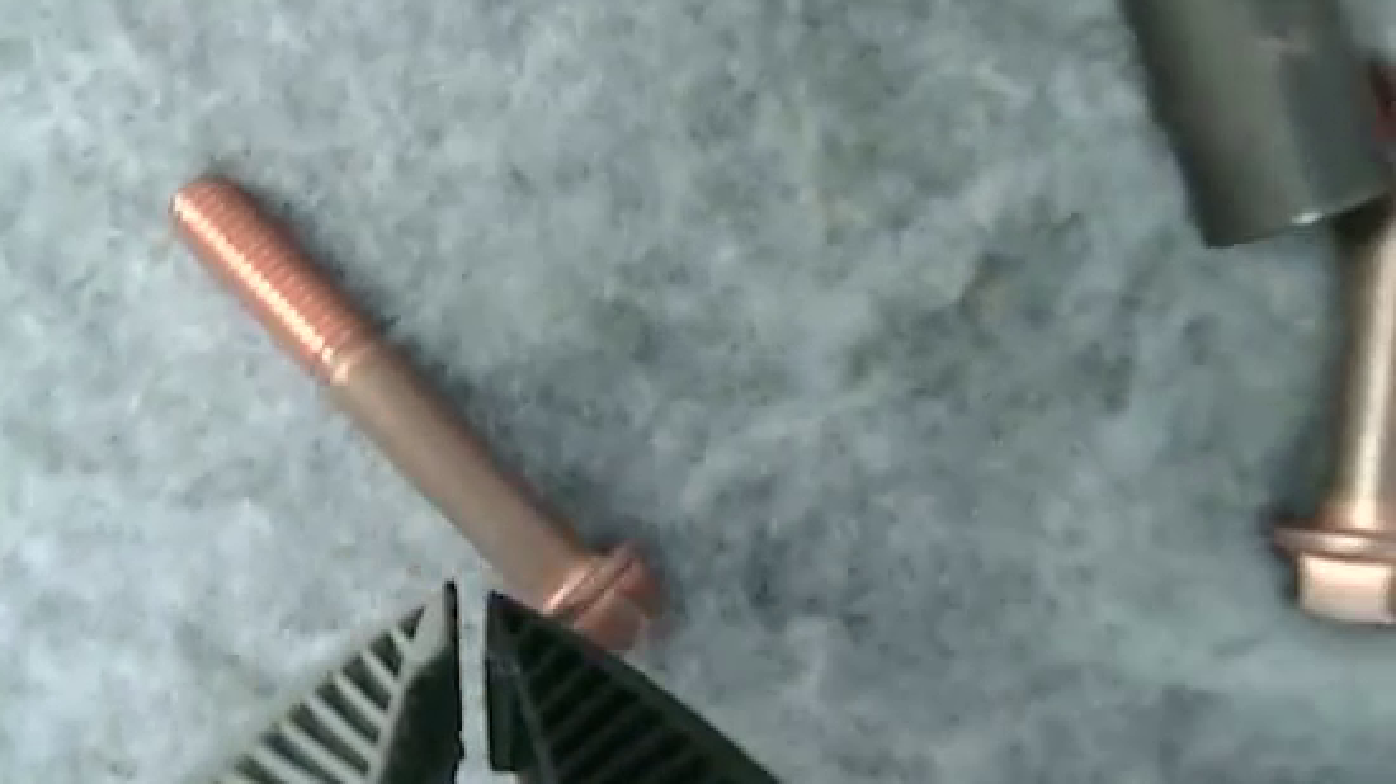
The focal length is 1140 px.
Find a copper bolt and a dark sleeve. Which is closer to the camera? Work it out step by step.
Copper bolt: pixel (407, 412), depth ~ 15.1 cm
Dark sleeve: pixel (1257, 57), depth ~ 12.4 cm
Compare the depths: 12.4 < 15.1
Closer: dark sleeve
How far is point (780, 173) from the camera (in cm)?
14.5
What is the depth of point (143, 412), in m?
0.169
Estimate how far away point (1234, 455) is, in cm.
13.8
